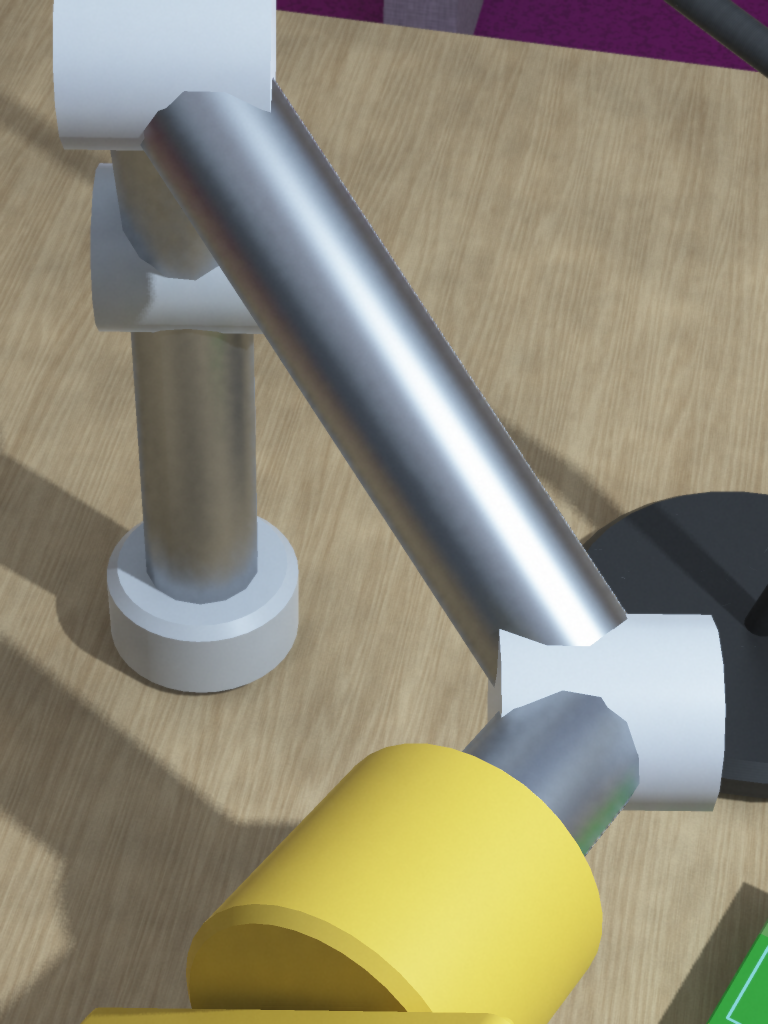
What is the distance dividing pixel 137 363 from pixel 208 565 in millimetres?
86

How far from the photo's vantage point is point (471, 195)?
1043 mm

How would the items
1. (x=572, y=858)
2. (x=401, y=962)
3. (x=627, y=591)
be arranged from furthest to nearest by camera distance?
(x=627, y=591), (x=572, y=858), (x=401, y=962)

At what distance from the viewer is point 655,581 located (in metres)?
0.845

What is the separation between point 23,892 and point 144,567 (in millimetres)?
127

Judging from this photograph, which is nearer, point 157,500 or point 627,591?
point 157,500

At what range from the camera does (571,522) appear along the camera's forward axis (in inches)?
35.12

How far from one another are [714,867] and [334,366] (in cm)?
26.9

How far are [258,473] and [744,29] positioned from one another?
0.300 metres

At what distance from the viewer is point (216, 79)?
0.600 meters

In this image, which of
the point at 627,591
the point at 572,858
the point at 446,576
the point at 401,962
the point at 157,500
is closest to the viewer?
the point at 401,962

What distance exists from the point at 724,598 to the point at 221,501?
195 mm

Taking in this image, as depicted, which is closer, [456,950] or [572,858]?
[456,950]

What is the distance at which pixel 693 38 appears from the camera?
2.705 metres

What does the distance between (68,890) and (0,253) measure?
0.347 m

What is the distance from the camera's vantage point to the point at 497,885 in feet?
1.667

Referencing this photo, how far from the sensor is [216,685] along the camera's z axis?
81.7 cm

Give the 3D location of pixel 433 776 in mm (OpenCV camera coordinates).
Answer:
(11, 61, 527)

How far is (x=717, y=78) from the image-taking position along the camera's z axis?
1.117 metres

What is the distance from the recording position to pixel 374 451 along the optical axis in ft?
1.960

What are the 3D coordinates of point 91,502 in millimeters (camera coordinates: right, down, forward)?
(-115, -4, 893)

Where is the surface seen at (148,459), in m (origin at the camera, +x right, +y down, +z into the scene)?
(-0.079, -0.018, 0.768)

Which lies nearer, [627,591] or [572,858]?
[572,858]
